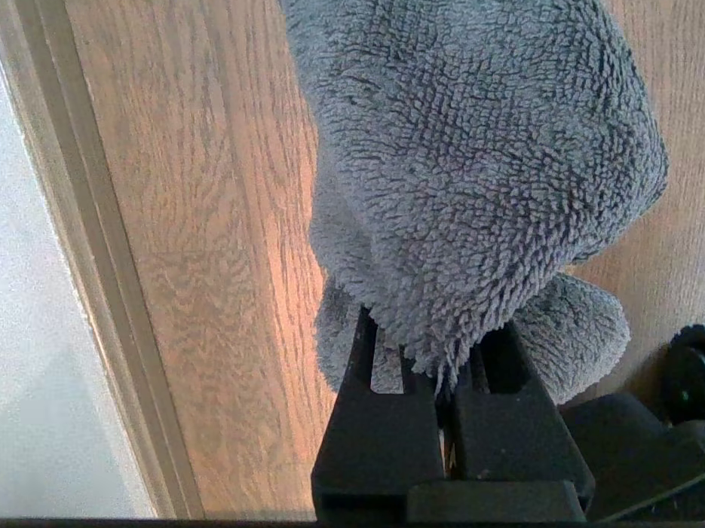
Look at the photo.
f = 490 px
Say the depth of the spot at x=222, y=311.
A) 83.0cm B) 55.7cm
B
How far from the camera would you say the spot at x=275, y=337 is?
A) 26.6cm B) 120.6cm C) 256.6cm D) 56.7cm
D
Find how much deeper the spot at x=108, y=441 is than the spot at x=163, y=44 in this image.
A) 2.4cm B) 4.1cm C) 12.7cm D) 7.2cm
D
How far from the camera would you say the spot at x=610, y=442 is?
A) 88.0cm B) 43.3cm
B
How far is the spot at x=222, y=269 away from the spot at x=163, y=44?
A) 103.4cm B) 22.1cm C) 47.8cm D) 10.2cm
B
